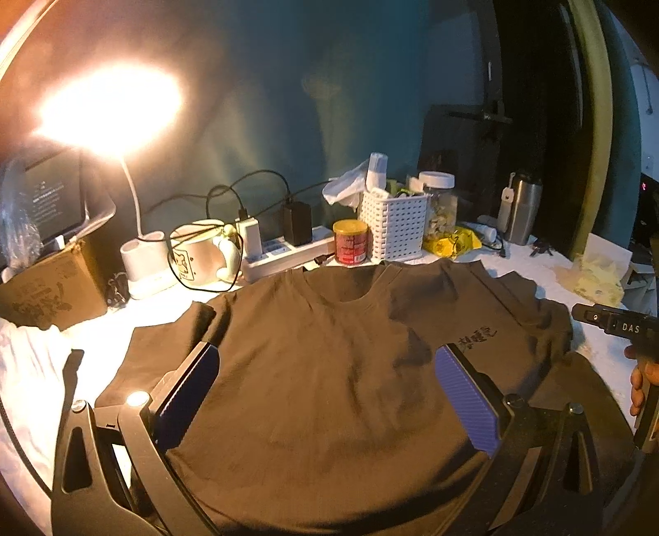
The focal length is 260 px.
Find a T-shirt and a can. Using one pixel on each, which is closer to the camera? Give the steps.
T-shirt: at (313, 363), depth ≈ 24.6 cm
Can: at (350, 241), depth ≈ 39.9 cm
Depths: 24.6 < 39.9
Closer: T-shirt
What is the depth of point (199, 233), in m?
0.345
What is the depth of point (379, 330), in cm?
27.5
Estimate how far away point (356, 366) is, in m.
0.242
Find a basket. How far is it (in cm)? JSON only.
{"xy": [396, 227], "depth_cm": 38.7}
